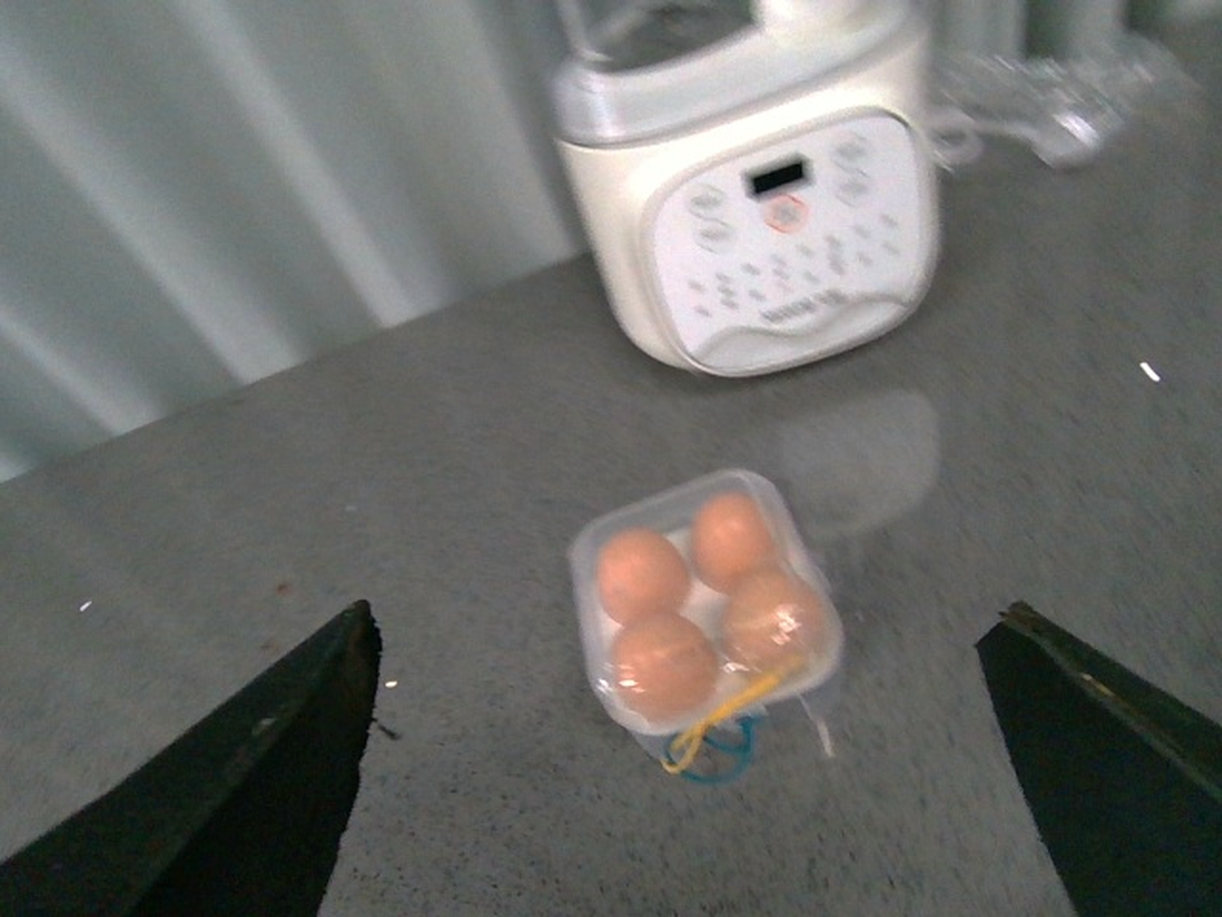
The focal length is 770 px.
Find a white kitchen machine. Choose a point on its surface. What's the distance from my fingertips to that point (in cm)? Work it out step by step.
Where the fingertips would meet: pixel (677, 631), depth ~ 10.2 cm
White kitchen machine: pixel (749, 163), depth ~ 37.1 cm
Forward = object depth - fingertip depth = 37.1 - 10.2 = 26.9 cm
Right of the fingertips ~ 5.9 cm
Down from the fingertips ~ -17.1 cm
Distance = sqrt(forward**2 + right**2 + down**2) = sqrt(26.9**2 + 5.9**2 + (-17.1)**2) = 32.4 cm
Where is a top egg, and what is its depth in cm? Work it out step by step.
Location: (732, 535)
Opposite edges: (694, 563), (762, 513)
Apparent span = sqrt((762 - 694)**2 + (563 - 513)**2) = 84 px
Actual span ~ 3.6 cm
Depth = focal length * actual span / apparent span = 770 * 3.6 / 84 = 33.0 cm
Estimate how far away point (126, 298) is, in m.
0.651
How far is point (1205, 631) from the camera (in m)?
0.295
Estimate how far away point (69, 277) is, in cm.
63.2
